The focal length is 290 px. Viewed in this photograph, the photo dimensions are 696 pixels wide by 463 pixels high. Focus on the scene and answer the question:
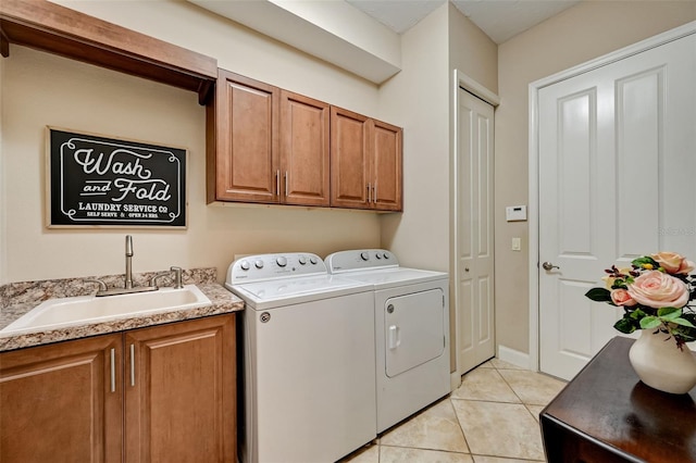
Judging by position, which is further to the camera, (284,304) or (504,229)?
(504,229)

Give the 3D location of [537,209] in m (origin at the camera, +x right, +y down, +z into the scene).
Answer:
(1.60, -0.19, 2.45)

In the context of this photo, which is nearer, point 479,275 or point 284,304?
point 284,304

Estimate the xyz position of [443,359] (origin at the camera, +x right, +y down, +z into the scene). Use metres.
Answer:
(0.69, 0.92, 2.09)

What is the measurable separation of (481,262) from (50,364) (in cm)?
274

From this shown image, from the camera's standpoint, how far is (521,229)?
8.38 ft

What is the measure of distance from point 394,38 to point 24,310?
3002mm

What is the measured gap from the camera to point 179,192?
1.84 m

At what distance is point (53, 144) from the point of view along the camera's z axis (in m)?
1.50

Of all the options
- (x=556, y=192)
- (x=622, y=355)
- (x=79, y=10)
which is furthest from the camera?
(x=556, y=192)

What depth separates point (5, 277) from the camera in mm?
1389

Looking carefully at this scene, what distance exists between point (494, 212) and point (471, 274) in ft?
2.26

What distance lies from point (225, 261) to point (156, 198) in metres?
0.57

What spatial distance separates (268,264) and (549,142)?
96.2 inches

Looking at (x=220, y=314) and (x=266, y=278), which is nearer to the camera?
(x=220, y=314)

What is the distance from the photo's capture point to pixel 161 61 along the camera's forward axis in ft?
4.94

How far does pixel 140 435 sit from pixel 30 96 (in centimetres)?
172

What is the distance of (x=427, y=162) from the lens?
237 centimetres

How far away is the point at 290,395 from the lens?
1.40 meters

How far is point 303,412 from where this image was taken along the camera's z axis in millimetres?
1435

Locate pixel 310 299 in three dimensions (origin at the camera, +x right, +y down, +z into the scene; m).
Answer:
(-0.19, 0.34, 1.47)

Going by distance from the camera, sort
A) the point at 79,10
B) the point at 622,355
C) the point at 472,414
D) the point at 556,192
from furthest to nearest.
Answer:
the point at 556,192
the point at 472,414
the point at 79,10
the point at 622,355

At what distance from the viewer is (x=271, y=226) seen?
7.21ft
